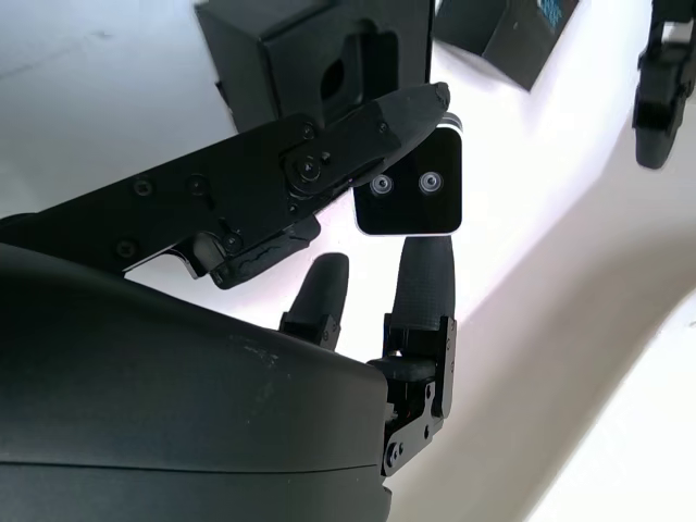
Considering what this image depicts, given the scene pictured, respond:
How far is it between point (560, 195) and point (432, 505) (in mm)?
735

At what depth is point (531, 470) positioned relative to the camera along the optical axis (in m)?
1.01

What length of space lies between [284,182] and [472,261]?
21.13 inches

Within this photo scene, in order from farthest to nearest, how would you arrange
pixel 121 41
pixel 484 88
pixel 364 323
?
pixel 364 323 > pixel 484 88 > pixel 121 41

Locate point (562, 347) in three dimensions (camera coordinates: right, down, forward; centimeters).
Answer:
(54.4, 22.7, 112.7)

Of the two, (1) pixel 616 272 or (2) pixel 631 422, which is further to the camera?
(1) pixel 616 272

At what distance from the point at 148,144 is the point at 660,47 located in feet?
0.88

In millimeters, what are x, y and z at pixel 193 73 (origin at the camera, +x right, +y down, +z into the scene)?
(-62, -71, 160)

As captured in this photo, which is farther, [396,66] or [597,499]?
[597,499]

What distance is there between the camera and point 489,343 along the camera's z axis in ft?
3.57

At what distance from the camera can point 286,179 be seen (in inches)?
3.45

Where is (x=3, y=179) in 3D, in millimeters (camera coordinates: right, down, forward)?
(-112, -26, 134)

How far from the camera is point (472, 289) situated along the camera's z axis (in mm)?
693

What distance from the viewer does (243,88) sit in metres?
0.16

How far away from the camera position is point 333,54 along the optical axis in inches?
6.02

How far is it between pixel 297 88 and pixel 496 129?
0.30 metres

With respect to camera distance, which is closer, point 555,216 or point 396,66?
point 396,66

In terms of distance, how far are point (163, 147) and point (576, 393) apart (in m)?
1.18

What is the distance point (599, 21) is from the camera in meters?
0.45

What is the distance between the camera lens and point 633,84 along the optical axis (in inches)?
28.48

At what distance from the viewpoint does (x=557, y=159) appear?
0.62 m

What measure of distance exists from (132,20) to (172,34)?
0.01m

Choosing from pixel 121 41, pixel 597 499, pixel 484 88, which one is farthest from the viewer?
pixel 597 499
